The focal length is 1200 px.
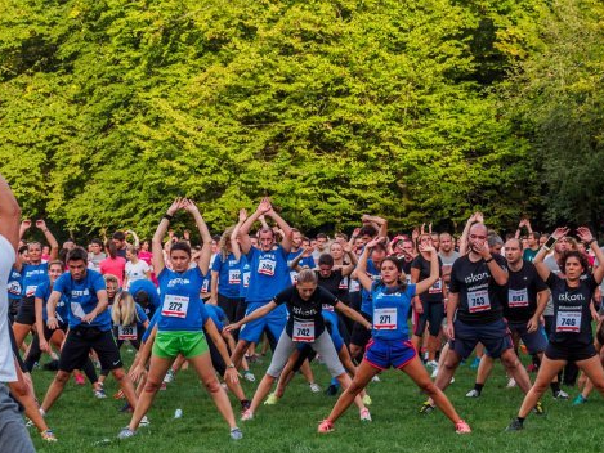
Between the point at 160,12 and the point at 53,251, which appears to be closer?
the point at 53,251

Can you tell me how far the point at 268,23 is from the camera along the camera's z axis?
3478 centimetres

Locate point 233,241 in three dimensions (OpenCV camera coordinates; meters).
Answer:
(-0.99, 0.21, 17.43)

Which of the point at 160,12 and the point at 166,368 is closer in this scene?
the point at 166,368

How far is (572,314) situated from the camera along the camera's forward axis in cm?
1196

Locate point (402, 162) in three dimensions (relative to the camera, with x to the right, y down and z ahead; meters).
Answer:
(2.85, -1.81, 34.03)

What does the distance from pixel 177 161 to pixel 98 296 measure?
69.5 feet

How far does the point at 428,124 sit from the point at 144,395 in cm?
2377

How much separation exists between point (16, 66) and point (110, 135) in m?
6.18

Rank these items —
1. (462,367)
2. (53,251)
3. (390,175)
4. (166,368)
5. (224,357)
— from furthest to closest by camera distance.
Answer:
(390,175)
(53,251)
(462,367)
(224,357)
(166,368)

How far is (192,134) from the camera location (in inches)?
1331

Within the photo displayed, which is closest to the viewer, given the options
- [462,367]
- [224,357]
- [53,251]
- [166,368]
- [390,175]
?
[166,368]

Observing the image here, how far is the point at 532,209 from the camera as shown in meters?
36.8

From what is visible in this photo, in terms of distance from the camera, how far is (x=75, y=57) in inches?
1574

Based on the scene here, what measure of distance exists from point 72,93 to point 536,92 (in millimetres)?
14458

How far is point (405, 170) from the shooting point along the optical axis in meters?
34.7

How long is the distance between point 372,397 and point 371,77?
20439mm

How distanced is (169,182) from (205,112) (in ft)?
7.76

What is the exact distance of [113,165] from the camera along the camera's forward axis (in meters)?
36.3

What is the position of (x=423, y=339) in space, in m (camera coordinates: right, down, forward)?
(1.89, 1.76, 18.75)

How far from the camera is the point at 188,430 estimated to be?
12.6 m

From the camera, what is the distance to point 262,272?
16.9 meters
